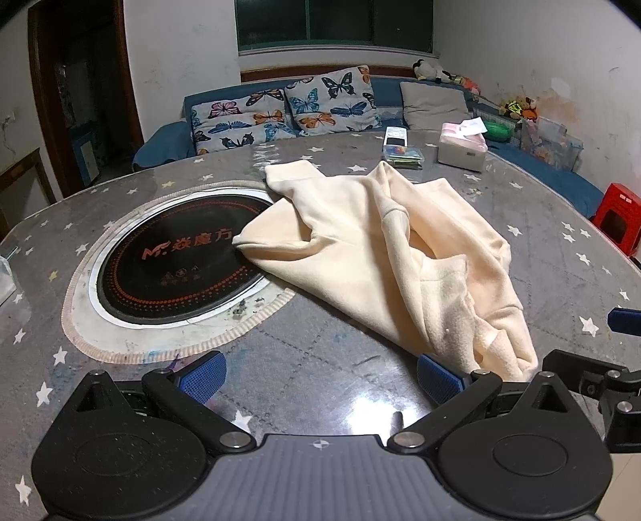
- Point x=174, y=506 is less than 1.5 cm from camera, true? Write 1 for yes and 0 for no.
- 0
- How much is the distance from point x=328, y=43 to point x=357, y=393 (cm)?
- Approximately 302.5 cm.
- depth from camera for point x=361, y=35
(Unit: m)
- Approximately 2.142 m.
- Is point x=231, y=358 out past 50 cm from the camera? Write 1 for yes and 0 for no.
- 0
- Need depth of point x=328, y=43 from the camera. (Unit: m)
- Approximately 2.134 m.
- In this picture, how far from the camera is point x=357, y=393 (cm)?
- Approximately 17.7 cm.
